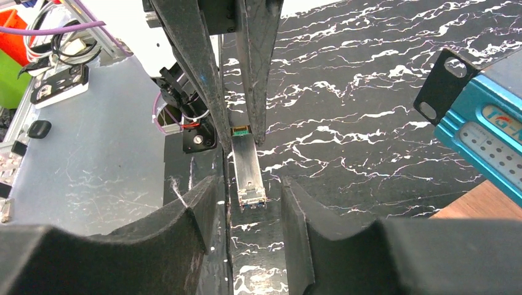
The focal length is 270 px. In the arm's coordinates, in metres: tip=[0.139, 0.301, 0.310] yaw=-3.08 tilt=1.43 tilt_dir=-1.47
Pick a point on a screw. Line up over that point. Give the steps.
Screw: pixel (198, 138)
Spot straight below the gripper: (247, 181)
Offset right in the picture ≈ -0.179 m
Offset up in the picture ≈ 0.238 m
Picture right, in the arm's axes = (cos(yaw), sin(yaw)) = (cos(-3.08), sin(-3.08)) = (-0.998, -0.062)
Picture up, in the arm's axes = (-sin(yaw), cos(yaw)) = (0.062, -0.998)
Move = offset right × picture right + offset up × picture up = -0.179 × (-0.998, -0.062) + 0.238 × (0.062, -0.998) = (0.193, -0.226) m
Goal = tip + move = (0.139, 0.301) + (0.193, -0.226) = (0.332, 0.075) m
Length of the move = √(0.193² + (-0.226)²) = 0.297 m
Lined up before the move (within 0.02 m)? 0.297 ≥ 0.02, so no
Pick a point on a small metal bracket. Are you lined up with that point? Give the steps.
Small metal bracket: pixel (442, 86)
Spot straight below the gripper: (247, 181)
Offset right in the picture ≈ 0.107 m
Offset up in the picture ≈ 0.035 m
Picture right, in the arm's axes = (cos(yaw), sin(yaw)) = (cos(-3.08), sin(-3.08)) = (-0.998, -0.062)
Picture up, in the arm's axes = (-sin(yaw), cos(yaw)) = (0.062, -0.998)
Move = offset right × picture right + offset up × picture up = 0.107 × (-0.998, -0.062) + 0.035 × (0.062, -0.998) = (-0.105, -0.042) m
Goal = tip + move = (0.139, 0.301) + (-0.105, -0.042) = (0.034, 0.259) m
Length of the move = √((-0.105)² + (-0.042)²) = 0.113 m
Lined up (within 0.02 m)? 0.113 ≥ 0.02, so no
